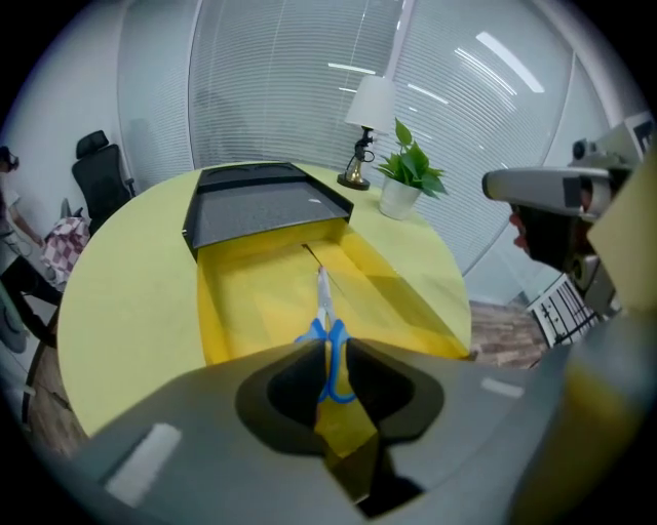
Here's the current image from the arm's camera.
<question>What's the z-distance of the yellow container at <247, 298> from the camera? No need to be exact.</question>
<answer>About 156 millimetres</answer>
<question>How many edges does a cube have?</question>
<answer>A cube has twelve edges.</answer>
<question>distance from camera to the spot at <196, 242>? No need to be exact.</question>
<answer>About 126 millimetres</answer>
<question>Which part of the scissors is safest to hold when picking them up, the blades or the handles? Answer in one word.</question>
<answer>Handles</answer>
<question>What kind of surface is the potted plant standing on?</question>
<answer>The plant is standing on a rounded, pale yellow-green table.</answer>
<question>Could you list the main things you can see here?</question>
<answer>I can see scissors, a yellow box with a dark lid-like part, a lamp, a potted plant, a table, an office chair and window blinds.</answer>
